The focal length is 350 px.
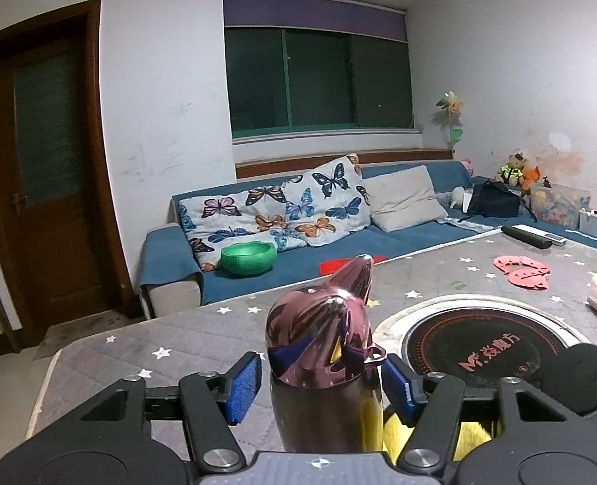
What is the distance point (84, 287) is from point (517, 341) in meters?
2.370

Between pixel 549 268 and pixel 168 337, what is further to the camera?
pixel 549 268

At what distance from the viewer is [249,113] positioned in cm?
258.9

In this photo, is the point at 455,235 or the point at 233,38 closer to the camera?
the point at 455,235

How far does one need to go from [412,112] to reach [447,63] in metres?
0.665

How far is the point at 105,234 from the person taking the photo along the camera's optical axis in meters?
1.791

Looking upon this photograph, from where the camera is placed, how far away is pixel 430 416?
0.236ft

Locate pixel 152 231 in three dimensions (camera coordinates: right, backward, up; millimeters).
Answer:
(-786, -1731, 74)

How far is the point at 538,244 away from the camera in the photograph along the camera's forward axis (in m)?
0.685

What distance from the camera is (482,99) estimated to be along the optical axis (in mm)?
2348

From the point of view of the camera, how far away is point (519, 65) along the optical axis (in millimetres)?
1930

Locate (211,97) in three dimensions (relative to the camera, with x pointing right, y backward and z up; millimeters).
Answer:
(-516, -1857, 862)

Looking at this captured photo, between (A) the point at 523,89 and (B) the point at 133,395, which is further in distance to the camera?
(A) the point at 523,89

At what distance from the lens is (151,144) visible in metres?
1.791

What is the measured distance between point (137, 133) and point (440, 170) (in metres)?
2.115

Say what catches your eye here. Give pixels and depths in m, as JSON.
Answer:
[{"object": "green bowl", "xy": [247, 258], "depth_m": 1.450}, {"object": "table", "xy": [136, 344], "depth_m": 0.464}]

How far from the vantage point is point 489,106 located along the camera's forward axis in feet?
7.587

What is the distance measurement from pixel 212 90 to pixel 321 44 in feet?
4.441
